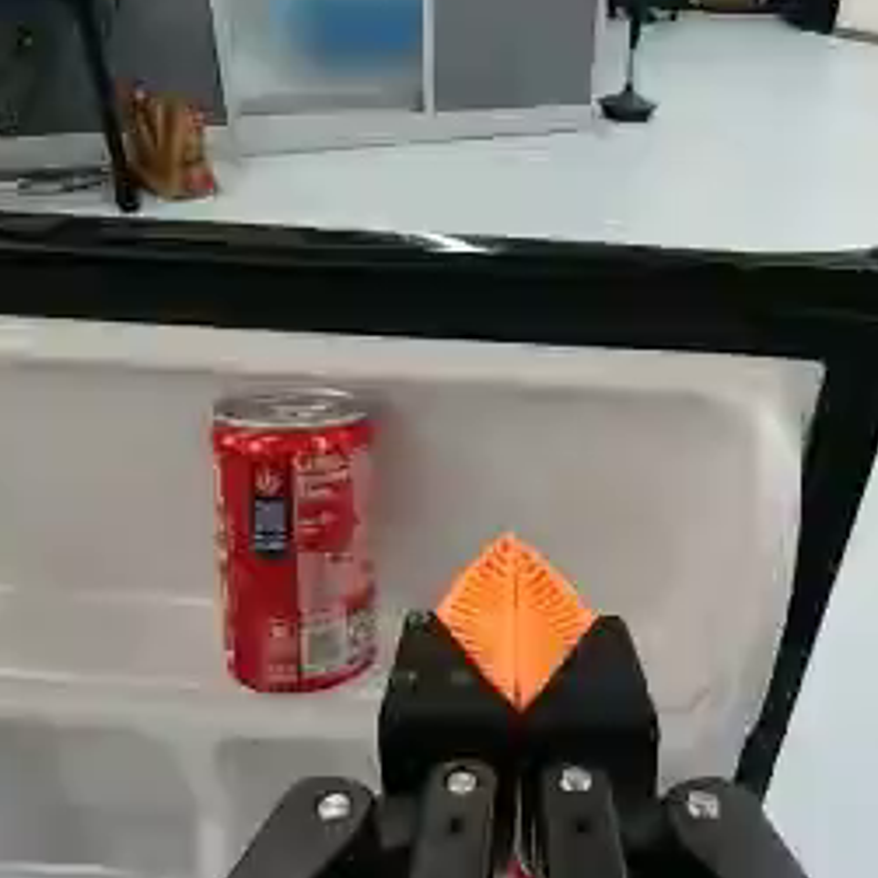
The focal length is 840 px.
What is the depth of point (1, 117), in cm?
295.4
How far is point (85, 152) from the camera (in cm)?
312.3
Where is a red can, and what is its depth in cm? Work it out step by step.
Pixel: (288, 445)
Endpoints: (218, 540), (365, 540)
Span in the image = 365 - 218 = 147 px
Actual span ≈ 5.0 cm
Depth = focal length * actual span / span in the image = 840 * 5.0 / 147 = 28.6 cm
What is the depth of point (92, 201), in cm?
291.7
